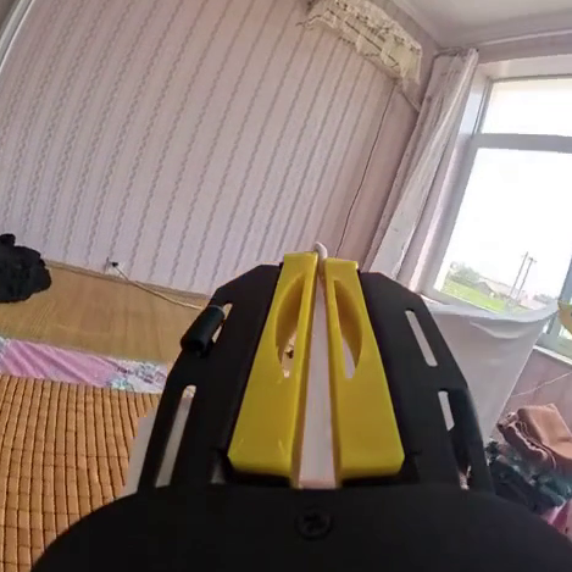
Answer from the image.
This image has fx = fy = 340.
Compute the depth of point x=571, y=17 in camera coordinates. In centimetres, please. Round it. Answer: About 135 centimetres.
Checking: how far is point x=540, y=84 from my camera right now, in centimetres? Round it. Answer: About 198 centimetres.
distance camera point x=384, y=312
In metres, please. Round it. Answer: About 0.09 metres.
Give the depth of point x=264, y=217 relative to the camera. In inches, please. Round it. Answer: About 85 inches.
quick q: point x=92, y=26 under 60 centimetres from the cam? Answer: No.
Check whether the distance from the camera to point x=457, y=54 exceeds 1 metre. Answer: Yes.
